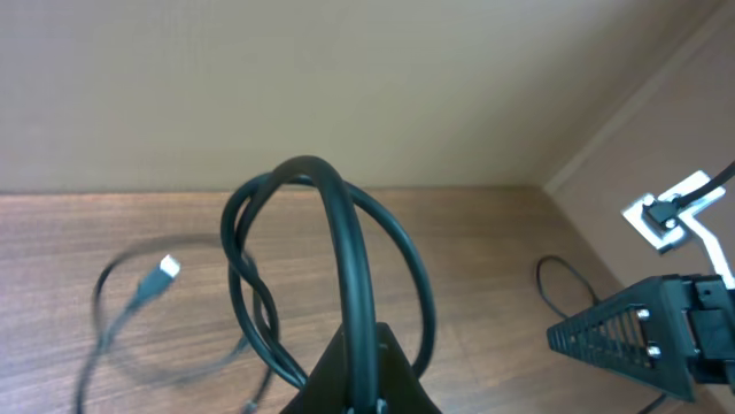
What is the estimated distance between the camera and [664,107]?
2.393ft

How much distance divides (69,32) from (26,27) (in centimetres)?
3.1

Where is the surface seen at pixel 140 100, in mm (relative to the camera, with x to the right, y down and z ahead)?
(-273, -128, 442)

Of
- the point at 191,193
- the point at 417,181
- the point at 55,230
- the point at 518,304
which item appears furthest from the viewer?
the point at 417,181

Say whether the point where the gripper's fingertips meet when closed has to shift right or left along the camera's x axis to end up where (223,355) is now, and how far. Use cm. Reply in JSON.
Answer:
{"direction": "left", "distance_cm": 17.0}

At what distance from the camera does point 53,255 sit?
44.4 cm

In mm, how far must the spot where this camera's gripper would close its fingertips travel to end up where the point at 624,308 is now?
211

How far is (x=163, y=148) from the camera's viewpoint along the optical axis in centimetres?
50.5

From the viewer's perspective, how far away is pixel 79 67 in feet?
1.28

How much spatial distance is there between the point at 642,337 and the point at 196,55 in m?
0.48

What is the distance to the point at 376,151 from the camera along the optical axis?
0.65 meters

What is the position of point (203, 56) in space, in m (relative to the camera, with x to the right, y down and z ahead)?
(-0.190, -0.175, 0.428)

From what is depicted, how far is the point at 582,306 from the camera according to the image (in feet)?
2.33

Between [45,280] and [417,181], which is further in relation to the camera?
[417,181]

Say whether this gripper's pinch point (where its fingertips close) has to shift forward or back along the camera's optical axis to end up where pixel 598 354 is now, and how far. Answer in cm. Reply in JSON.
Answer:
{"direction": "forward", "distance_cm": 14.1}

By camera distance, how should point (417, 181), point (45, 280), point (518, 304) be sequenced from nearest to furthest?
1. point (45, 280)
2. point (518, 304)
3. point (417, 181)

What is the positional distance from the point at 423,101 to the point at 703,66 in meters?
0.54

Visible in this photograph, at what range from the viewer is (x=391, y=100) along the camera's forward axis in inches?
22.64

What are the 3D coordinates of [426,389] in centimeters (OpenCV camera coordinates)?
(7.8, 24.2, 49.6)

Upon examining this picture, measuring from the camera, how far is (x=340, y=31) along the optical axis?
1.509 ft

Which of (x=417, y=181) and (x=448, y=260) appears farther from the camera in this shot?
(x=417, y=181)

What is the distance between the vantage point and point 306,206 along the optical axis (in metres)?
0.64

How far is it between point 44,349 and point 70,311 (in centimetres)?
4.3

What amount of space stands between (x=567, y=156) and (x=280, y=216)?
27.22 inches

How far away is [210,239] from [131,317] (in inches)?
5.55

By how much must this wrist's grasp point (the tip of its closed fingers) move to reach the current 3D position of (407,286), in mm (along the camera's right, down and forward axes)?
(63, 93, 502)
